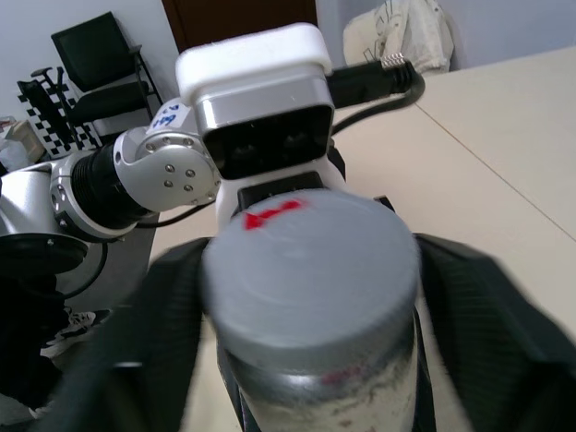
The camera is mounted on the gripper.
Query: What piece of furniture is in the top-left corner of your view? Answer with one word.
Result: Chair
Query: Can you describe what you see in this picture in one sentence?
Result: A blurry cylindrical container with a grey top is close to the camera between dark gripper fingers, with a white robot arm carrying a camera-like device behind it and a pale tabletop to the right.
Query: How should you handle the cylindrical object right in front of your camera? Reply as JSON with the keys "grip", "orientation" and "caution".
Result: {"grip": "hold firmly around the sides without squeezing hard", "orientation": "keep upright", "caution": "move slowly in case it has contents that could spill"}
Query: How much distance separates the camera from the lid seen at (308, 262) in inches? Answer in a sentence.
Result: It's roughly 3.1 inches from the lens.
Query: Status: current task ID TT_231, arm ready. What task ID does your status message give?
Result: TT_231
Query: Say the depth of the surface at (449, 18). Give it in inches. Tell me briefly.
Result: 40.2 inches or so.
